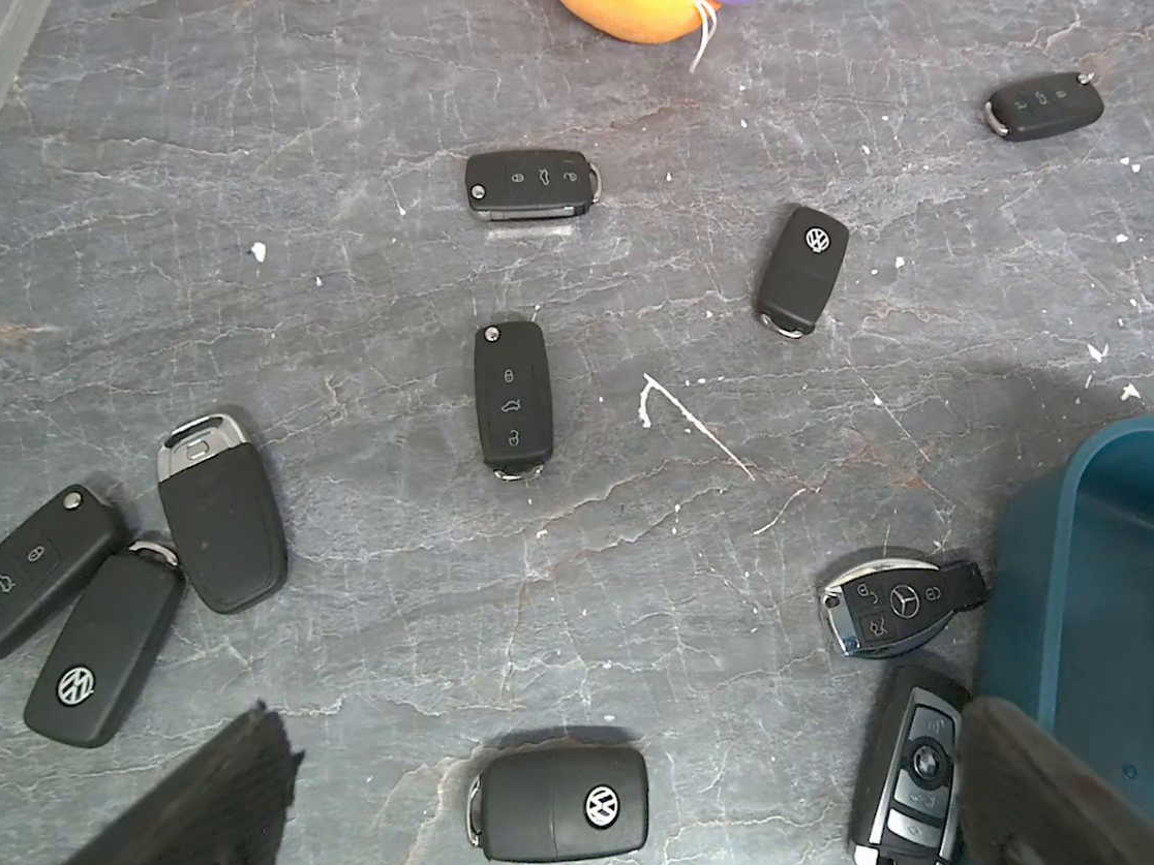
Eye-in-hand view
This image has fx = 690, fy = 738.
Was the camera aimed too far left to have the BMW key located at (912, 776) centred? yes
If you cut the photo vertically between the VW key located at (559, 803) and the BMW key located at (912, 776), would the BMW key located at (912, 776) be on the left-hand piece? no
